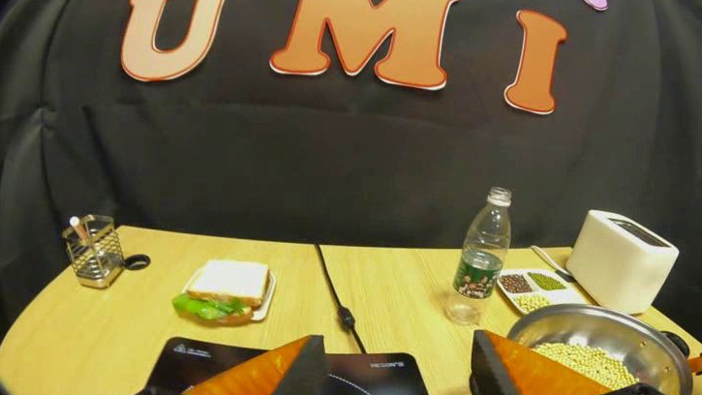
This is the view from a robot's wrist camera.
camera to the surface at (281, 140) distance pls
Answer in a sentence.
In camera coordinates, the surface at (281, 140) has a depth of 59 centimetres.

What's the z-distance of the surface at (568, 210) from the camera? Answer in a sentence.
From the lens, the surface at (568, 210) is about 71 centimetres away.

How far does the surface at (522, 253) lie from the point of view of this shot? Answer in a sentence.
From the lens, the surface at (522, 253) is about 62 centimetres away.

What's the distance between the surface at (568, 210) and the surface at (382, 167)? Answer in a sentence.
The straight-line distance between the surface at (568, 210) and the surface at (382, 167) is 56 centimetres.

